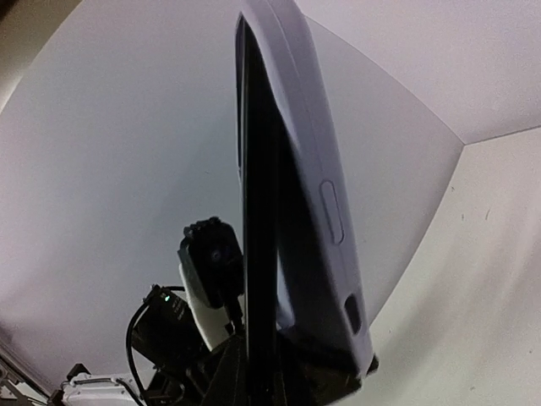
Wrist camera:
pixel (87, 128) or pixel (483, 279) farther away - pixel (87, 128)
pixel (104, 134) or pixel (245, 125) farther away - pixel (104, 134)
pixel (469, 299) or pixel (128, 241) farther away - pixel (128, 241)
